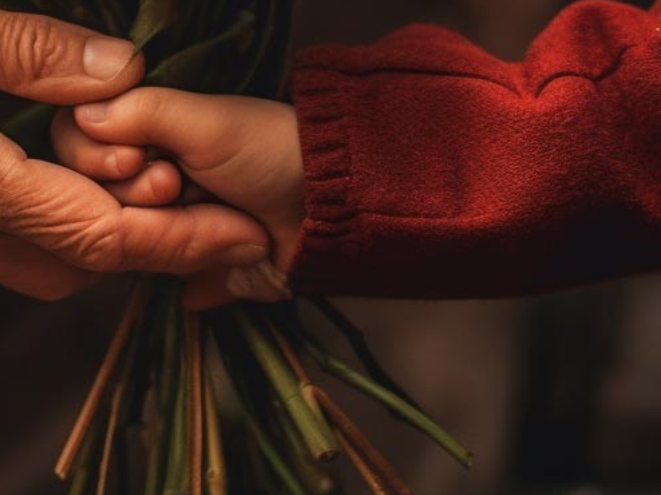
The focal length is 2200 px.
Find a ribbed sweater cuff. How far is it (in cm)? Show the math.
Location: (323, 178)
Edges: (323, 68), (323, 290)
Size in the image = 290 - 68 = 222 px
Real size ≈ 5.8 cm
Distance from the camera = focal length · real size / size in the image = 2200 · 5.8 / 222 = 57.5 cm
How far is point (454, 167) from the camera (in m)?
0.571
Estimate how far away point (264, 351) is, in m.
0.596
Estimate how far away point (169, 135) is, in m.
0.570
